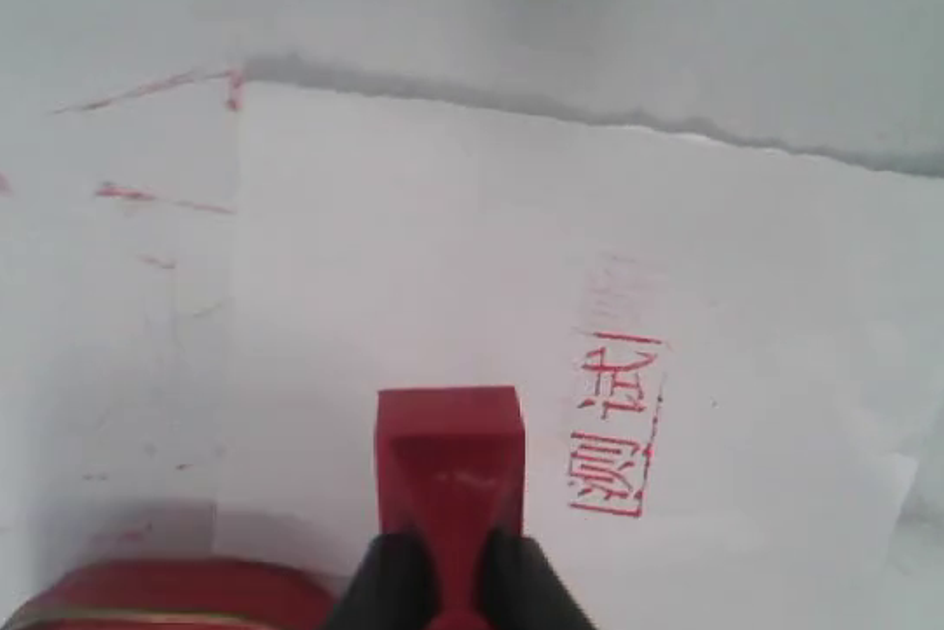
Q: The red stamp, length end to end?
A: Estimated 1.6 inches.
Q: How far from the camera would you say the red stamp is?
A: Its depth is about 7.1 inches.
Q: The red stamp: how wide?
A: 0.7 inches or so.
